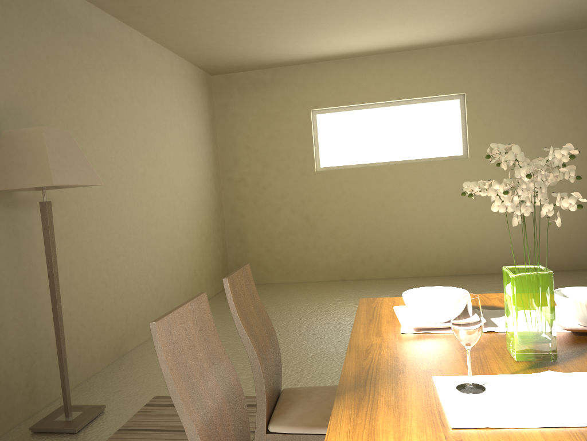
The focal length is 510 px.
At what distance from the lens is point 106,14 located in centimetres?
450

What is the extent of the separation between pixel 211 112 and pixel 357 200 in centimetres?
236

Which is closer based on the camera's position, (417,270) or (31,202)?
(31,202)

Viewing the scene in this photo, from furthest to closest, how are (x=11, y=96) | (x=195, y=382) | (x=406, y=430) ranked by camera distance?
(x=11, y=96) → (x=195, y=382) → (x=406, y=430)

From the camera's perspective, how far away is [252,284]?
7.02ft

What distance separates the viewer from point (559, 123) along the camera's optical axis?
21.0 ft

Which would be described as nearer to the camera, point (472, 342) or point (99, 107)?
point (472, 342)

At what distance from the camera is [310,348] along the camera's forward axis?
4.18m

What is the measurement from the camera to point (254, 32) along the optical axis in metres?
5.38

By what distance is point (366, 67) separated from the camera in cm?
677

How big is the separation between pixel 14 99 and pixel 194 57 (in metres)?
3.14

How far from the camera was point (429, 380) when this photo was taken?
4.36ft

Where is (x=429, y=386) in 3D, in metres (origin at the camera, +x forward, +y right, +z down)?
(1.30, 0.35, 0.42)

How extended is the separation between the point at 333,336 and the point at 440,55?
4094 mm

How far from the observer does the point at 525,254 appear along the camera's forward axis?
6.58 m

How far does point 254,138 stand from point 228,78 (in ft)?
3.01

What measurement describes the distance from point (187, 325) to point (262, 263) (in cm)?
583

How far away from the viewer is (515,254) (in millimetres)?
6603

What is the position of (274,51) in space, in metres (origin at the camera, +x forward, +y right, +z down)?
(6.20, -0.23, -2.05)

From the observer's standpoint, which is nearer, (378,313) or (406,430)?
(406,430)

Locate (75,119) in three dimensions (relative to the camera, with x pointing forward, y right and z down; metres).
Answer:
(3.93, -1.69, -0.78)

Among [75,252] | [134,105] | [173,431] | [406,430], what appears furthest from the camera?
[134,105]

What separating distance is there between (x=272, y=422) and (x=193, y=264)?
4337mm
